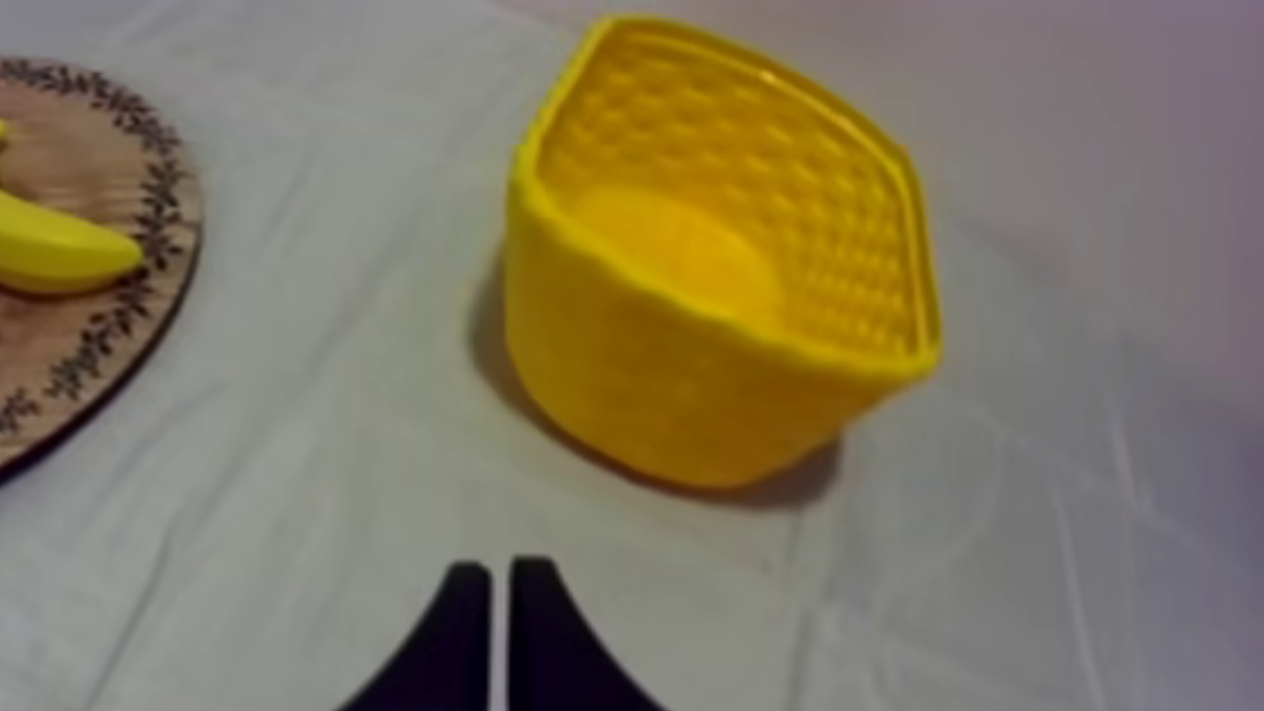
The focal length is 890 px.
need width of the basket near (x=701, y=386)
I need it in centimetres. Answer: 16.3 centimetres.
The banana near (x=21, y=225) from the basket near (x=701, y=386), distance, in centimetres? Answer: 28.0 centimetres.
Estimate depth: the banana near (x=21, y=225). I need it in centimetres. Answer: 31.2 centimetres.
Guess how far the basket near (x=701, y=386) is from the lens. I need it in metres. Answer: 0.311 metres.
